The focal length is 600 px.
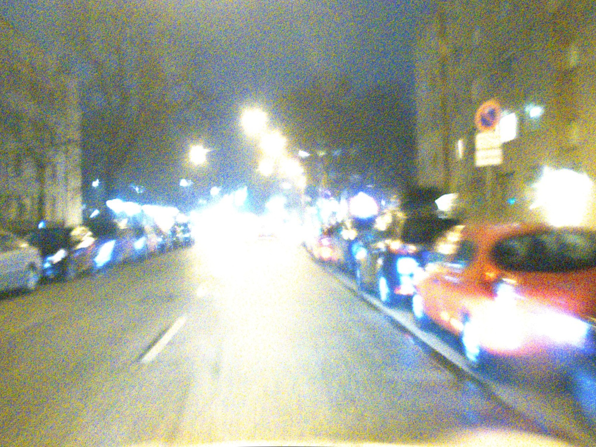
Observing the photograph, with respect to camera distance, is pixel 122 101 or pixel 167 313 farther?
pixel 122 101

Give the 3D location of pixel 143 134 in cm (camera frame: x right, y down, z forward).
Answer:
(-1040, -573, 4025)

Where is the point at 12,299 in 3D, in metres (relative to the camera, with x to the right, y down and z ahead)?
(-5.71, 1.45, 11.92)

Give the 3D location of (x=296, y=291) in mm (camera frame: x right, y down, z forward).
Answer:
(-28, 1462, 13560)

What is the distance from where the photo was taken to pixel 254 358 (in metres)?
7.21

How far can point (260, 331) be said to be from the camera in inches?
337

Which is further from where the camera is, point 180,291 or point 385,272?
point 180,291

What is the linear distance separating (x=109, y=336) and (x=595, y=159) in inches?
696

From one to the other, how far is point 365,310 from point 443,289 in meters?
3.28

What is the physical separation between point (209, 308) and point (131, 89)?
102 feet

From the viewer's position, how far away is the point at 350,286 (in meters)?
14.5

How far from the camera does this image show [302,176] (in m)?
33.3

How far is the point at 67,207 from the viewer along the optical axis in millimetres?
64072

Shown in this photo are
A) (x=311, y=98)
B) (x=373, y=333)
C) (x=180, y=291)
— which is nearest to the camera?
(x=373, y=333)

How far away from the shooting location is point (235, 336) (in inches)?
319

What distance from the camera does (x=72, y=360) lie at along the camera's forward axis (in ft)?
21.9

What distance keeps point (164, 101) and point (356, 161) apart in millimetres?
13081

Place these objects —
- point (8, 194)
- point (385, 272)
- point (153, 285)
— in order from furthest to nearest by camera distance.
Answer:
point (8, 194), point (153, 285), point (385, 272)

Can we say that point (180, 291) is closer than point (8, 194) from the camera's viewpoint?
Yes

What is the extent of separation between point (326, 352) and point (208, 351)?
1425mm

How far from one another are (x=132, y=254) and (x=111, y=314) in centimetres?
1348

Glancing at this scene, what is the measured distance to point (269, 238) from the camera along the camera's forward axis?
5097cm

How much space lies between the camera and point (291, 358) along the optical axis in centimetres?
707
